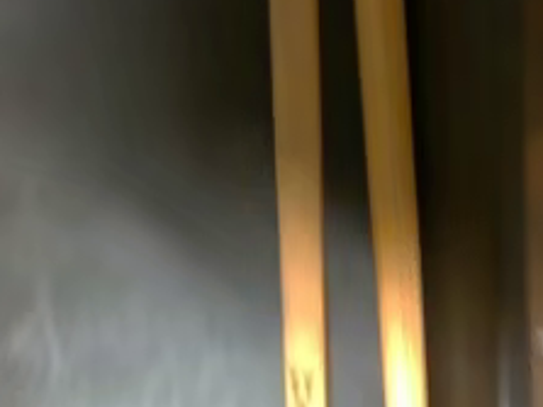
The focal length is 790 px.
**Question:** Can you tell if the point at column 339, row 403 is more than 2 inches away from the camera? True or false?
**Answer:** True.

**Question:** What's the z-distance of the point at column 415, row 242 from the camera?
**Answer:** 5.3 inches.

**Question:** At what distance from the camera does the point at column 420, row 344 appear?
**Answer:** 5.3 inches.

